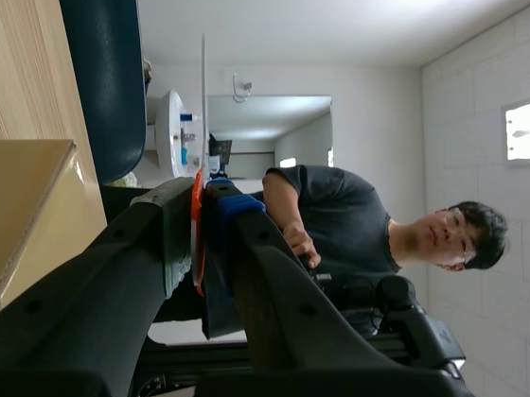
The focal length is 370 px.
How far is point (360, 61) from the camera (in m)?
2.609
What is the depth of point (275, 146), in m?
3.384
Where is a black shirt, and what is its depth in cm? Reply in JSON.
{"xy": [344, 215], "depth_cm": 110.4}
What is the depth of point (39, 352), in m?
0.052
